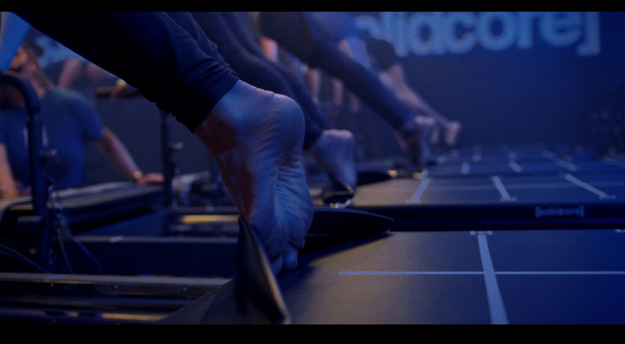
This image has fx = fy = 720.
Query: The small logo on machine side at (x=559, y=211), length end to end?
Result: Roughly 0.10 m.
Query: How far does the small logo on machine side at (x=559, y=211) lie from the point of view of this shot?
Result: Roughly 1.47 m.
